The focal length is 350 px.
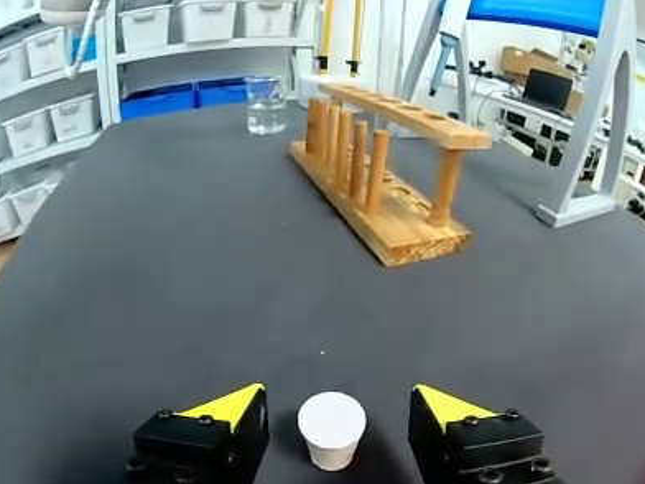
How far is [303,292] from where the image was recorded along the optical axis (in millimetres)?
193

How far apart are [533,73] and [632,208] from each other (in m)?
1.63

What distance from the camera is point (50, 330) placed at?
15.5 centimetres

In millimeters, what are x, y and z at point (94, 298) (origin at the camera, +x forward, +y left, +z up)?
(181, 143, -33)

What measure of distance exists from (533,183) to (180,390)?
42.9cm

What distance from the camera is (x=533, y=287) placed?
19.8 centimetres

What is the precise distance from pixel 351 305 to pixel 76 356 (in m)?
0.15

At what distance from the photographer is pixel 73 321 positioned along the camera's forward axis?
0.533ft

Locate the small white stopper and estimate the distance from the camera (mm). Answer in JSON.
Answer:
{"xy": [334, 430], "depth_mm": 95}

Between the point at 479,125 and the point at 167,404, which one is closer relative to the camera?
the point at 167,404

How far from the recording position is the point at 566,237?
257mm

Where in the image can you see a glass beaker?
[265,104]

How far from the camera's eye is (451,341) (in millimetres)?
161

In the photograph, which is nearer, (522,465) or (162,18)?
(522,465)

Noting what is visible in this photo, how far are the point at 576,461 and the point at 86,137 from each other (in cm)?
215.6

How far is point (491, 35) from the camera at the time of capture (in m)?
2.64

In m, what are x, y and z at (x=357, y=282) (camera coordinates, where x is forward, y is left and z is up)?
(0.201, -0.021, -0.023)

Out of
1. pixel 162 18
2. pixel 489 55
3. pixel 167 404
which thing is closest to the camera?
pixel 167 404

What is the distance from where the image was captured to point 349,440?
93 mm
